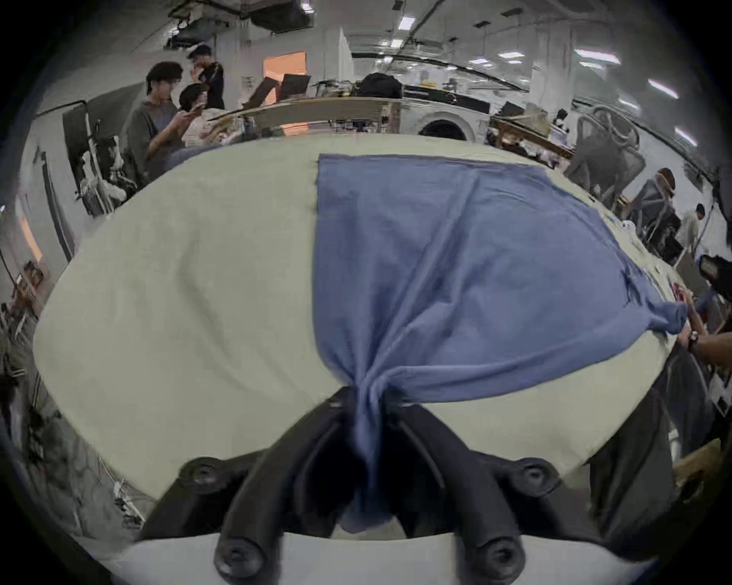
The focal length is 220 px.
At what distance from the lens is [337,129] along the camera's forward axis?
132.9 cm

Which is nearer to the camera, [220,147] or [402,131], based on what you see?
[220,147]

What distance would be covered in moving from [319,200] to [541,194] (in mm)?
440

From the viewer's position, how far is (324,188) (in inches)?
10.30

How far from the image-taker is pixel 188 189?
12.63 inches

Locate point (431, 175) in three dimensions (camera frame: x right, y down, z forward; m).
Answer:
(0.105, -0.190, 0.306)

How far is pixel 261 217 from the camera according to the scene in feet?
0.733

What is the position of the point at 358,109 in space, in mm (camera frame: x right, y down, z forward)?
(-40, -986, 888)

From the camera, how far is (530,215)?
0.258m

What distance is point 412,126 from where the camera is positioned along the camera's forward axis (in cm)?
105.2

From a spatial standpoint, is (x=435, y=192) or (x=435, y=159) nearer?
(x=435, y=192)

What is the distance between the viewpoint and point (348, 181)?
275 millimetres

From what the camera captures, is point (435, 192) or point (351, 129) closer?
point (435, 192)

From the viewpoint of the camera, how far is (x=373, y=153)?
0.437m

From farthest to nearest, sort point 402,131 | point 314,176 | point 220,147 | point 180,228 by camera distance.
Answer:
point 402,131
point 220,147
point 314,176
point 180,228

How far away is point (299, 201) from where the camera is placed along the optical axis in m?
0.245

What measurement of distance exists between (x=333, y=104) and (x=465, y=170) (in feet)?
3.072

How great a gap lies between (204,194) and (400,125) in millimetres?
1239

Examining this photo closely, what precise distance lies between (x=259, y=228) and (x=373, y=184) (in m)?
0.159

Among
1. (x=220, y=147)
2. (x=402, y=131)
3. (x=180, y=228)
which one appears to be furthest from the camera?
(x=402, y=131)

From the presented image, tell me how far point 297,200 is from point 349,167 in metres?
0.120

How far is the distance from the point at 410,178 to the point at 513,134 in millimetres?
1528

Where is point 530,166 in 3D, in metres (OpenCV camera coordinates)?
(0.428, -0.332, 0.397)
